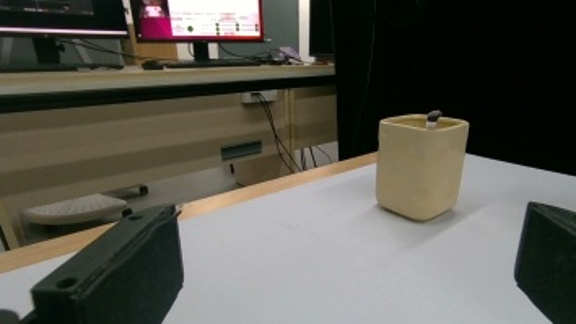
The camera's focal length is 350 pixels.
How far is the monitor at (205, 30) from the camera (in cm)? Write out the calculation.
Physical size ≈ 59.1 cm
Opposite edges: (135, 30), (262, 30)
Apparent size = 262 − 135 = 127 px
Distance = focal length × physical size / apparent size = 350 × 59.1 / 127 = 162.9 cm
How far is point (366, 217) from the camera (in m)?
0.43
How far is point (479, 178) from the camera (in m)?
0.55
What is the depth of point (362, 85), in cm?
148.0
